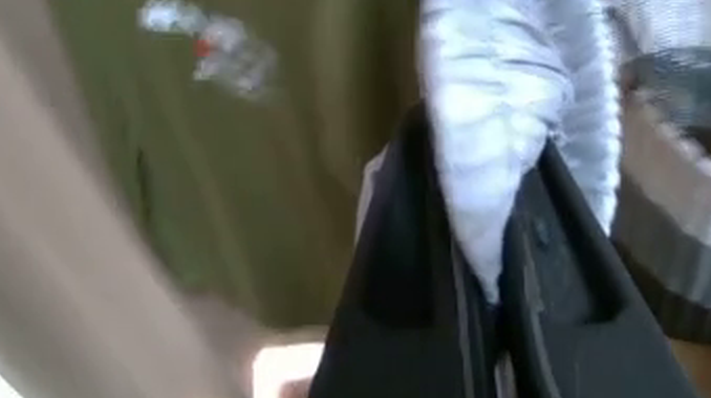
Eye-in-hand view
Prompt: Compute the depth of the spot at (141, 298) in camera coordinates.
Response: I'd say 93.6 cm.

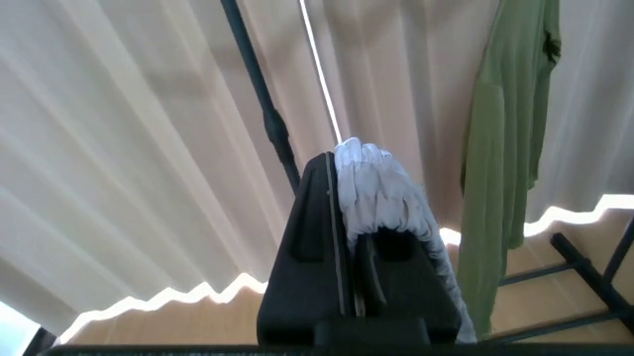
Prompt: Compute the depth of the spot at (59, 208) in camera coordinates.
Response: I'd say 95.8 cm.

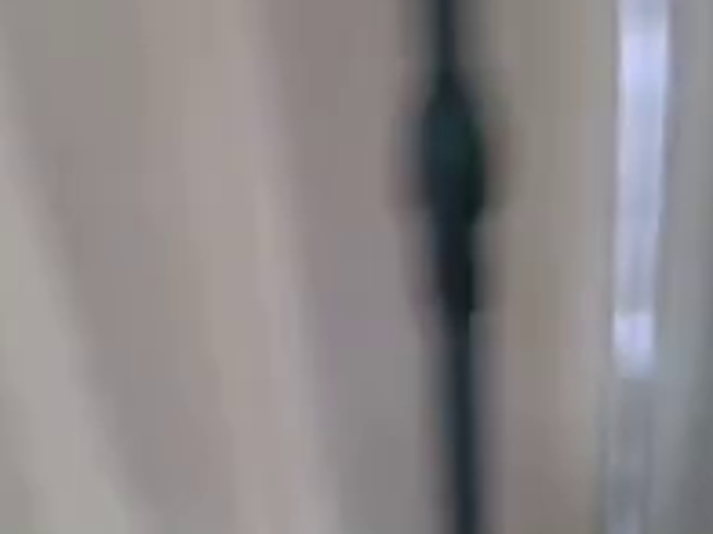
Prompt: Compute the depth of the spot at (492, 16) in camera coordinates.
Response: I'd say 70.0 cm.

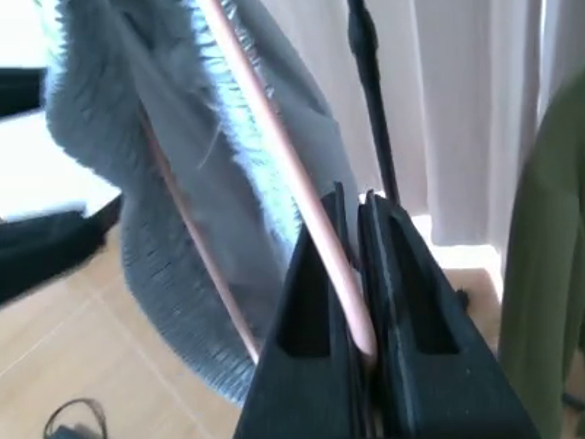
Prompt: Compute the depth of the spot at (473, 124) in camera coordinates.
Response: I'd say 86.2 cm.

